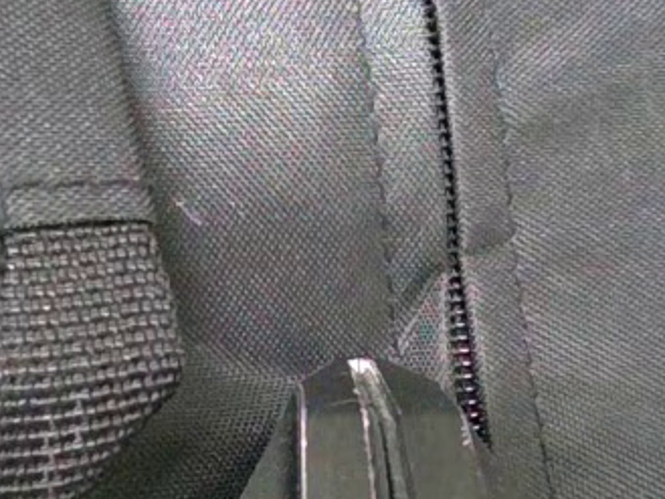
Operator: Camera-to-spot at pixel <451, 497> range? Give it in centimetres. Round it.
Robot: Looks like 7 cm.
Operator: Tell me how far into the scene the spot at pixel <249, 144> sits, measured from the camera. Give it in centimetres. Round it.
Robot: Close to 10 cm.
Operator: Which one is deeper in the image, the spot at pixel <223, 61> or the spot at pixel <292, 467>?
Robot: It would be the spot at pixel <223, 61>.
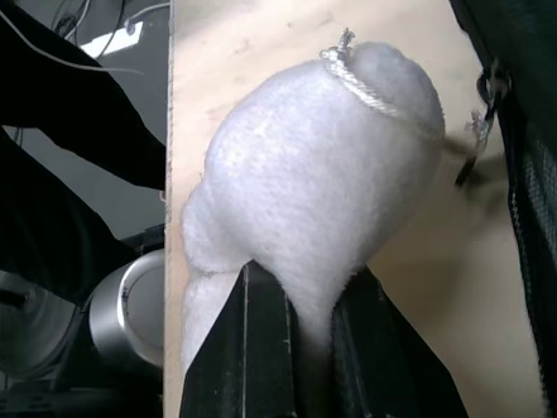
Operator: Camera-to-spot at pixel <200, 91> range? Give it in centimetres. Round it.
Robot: Looks like 22 cm.
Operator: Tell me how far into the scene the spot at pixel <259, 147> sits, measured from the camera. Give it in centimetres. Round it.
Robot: Close to 8 cm.
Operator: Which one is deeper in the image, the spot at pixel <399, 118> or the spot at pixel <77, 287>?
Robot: It would be the spot at pixel <77, 287>.
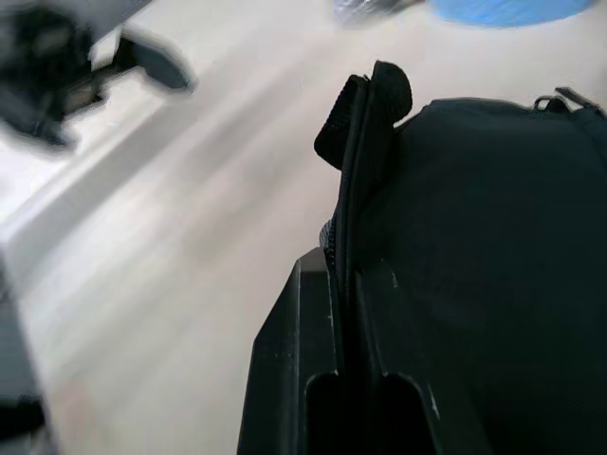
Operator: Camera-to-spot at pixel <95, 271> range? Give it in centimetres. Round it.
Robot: Looks like 32 cm.
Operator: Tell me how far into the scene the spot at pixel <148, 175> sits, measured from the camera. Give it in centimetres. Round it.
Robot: Close to 37 cm.
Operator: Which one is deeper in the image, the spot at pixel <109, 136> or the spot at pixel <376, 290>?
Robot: It would be the spot at pixel <109, 136>.
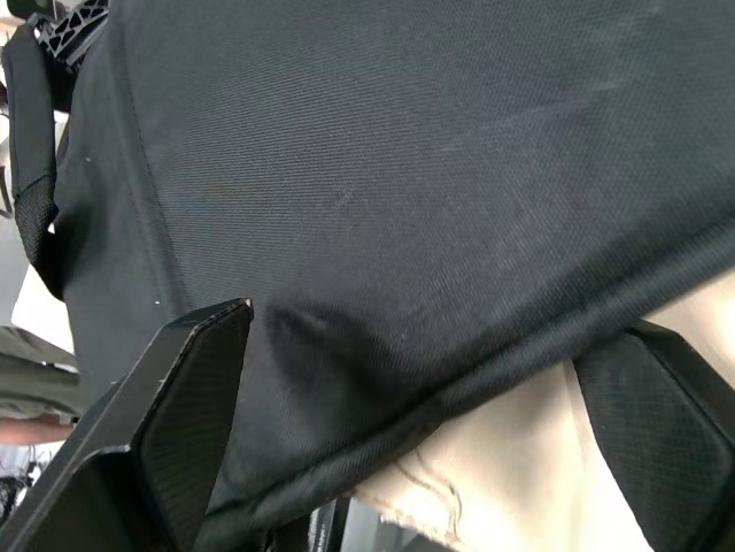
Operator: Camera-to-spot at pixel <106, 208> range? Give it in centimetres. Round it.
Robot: Looks like 19 cm.
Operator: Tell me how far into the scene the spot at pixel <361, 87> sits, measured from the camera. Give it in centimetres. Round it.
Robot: Close to 11 cm.
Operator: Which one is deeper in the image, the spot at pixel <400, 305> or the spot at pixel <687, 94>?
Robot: It would be the spot at pixel <400, 305>.
